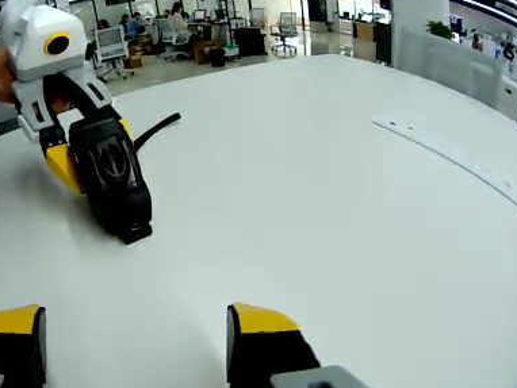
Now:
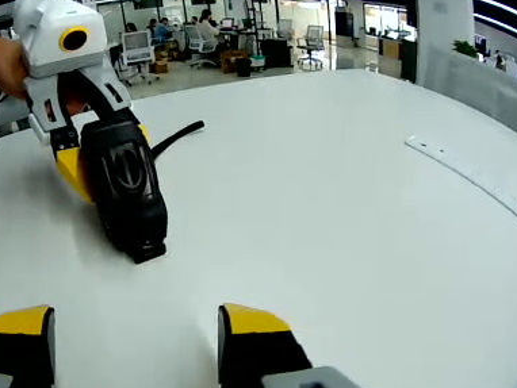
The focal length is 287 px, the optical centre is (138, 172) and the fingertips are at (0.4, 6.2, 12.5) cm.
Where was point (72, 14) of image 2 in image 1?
[55, 20]
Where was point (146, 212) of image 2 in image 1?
[132, 198]
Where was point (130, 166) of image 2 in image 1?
[115, 158]
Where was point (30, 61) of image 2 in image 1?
[17, 66]
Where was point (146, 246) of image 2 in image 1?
[134, 228]
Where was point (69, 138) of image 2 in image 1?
[57, 136]
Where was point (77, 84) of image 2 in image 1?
[61, 85]
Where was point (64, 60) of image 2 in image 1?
[49, 64]
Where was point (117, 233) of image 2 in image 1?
[106, 218]
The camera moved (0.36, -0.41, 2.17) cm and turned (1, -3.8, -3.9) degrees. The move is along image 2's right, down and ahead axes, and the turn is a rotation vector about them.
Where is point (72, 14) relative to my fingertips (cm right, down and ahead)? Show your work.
In image 1: (55, 20)
Lens distortion: too large to triangulate
Depth by eye: about 21.4 cm
Right of the camera: about -5.7 cm
Down from the camera: about -13.6 cm
From the fingertips = (right, down, depth) - fingertips = (-5.7, -13.6, 21.4) - (0.4, 6.2, 12.5) = (-6.1, -19.8, 8.9) cm
Would the fingertips close on that exact spot? no
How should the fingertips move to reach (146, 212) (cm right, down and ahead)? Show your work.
In image 1: (132, 198)
Lens distortion: small
Without the rotation = (132, 198) rotated by (-1, 3.8, 3.9) degrees = (149, 203)
Shift in y = 203 - 212 = -9 px, too small to triangulate
Depth by eye: about 18.8 cm
Right of the camera = (x - centre x) * depth / focal length = (146 - 138) * 18.8 / 287 = 0.5 cm
Down from the camera = (y - centre y) * depth / focal length = (212 - 172) * 18.8 / 287 = 2.6 cm
From the fingertips = (right, down, depth) - fingertips = (0.5, 2.6, 18.8) - (0.4, 6.2, 12.5) = (0.1, -3.6, 6.3) cm
Would the fingertips close on that exact spot? no
